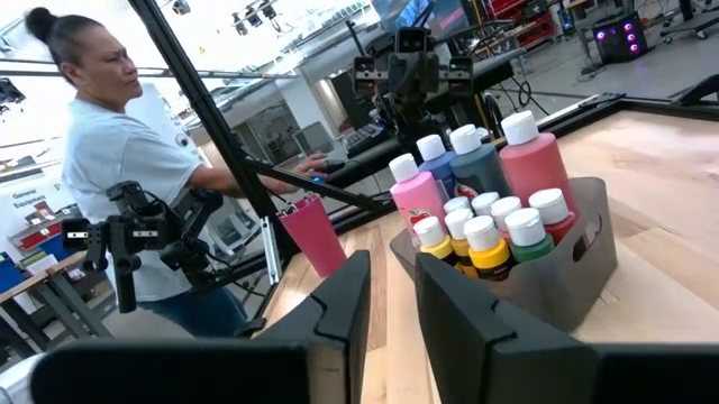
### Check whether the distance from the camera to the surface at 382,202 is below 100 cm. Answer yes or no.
yes

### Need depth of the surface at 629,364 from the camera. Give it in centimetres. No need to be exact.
4

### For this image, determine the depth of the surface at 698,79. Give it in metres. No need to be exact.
2.99

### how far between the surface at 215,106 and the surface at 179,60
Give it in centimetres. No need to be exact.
11

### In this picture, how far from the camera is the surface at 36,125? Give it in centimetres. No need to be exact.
382

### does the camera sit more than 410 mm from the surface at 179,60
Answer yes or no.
yes

